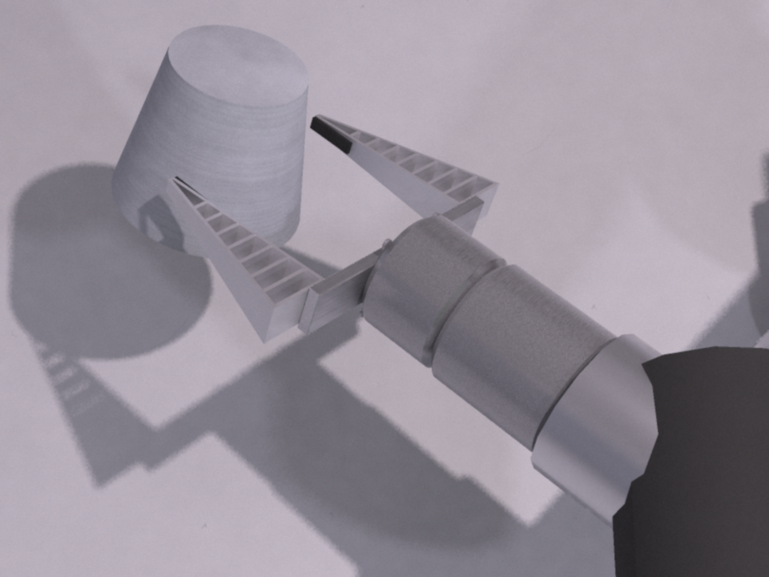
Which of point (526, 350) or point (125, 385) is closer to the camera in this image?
point (526, 350)

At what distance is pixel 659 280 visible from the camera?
2.823 ft

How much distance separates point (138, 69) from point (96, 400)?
8.66 inches

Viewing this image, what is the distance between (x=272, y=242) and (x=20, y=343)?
0.667ft

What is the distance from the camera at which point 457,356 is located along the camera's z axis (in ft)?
2.02

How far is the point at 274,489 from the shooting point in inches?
31.25

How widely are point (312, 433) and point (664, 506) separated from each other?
286mm

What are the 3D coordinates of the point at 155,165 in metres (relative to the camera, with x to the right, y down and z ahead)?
(-0.102, -0.055, 0.674)

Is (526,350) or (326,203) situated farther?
(326,203)

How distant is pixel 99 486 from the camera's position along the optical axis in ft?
2.60

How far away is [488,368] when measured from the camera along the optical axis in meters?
0.61

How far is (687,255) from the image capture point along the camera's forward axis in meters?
0.87

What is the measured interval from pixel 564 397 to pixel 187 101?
20.8 cm

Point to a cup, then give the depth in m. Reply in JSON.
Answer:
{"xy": [219, 136], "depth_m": 0.657}

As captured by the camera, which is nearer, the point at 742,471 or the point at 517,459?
the point at 742,471

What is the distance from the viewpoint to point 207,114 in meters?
0.65

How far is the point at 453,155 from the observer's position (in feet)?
2.94

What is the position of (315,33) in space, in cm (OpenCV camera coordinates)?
(-4.3, -15.8, 93.7)
